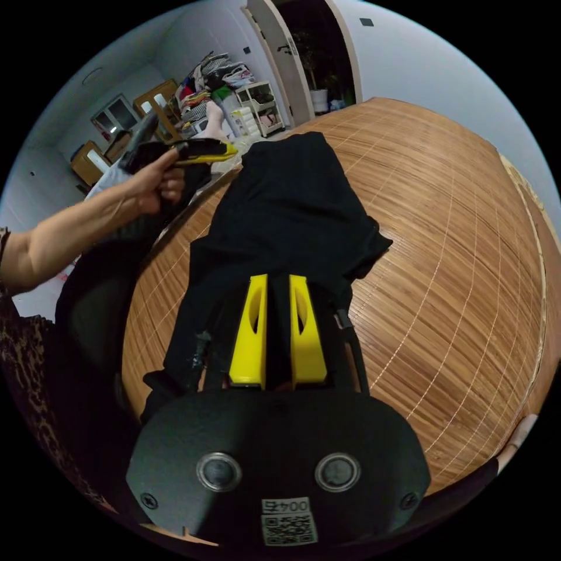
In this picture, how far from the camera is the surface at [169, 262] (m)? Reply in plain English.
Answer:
The distance from the camera to the surface at [169, 262] is 0.449 meters.
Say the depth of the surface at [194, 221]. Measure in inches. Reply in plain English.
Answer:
The distance between the lens and the surface at [194, 221] is 19.1 inches.
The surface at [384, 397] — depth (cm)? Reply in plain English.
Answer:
In this image, the depth of the surface at [384, 397] is roughly 20.0 centimeters.
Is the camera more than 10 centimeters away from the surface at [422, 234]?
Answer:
Yep
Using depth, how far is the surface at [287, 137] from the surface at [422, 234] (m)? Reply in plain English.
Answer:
Between the surface at [287, 137] and the surface at [422, 234], the distance is 0.654 meters.
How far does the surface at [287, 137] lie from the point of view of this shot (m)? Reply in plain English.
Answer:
Along the camera's viewing axis, the surface at [287, 137] is 0.536 meters out.
